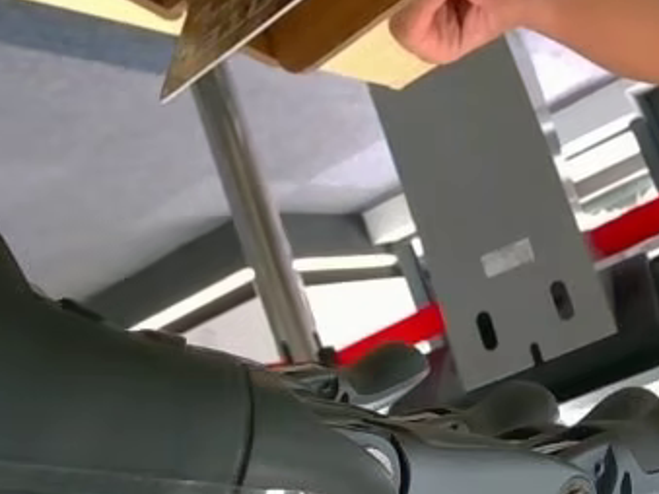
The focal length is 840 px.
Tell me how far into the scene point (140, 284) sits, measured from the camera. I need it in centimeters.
363.4 cm
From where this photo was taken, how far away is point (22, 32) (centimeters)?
182.2 cm
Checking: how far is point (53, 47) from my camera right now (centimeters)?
191.1 cm
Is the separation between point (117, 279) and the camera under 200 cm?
No
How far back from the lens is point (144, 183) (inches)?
110.0 in
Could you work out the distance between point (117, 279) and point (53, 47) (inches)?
72.4 in
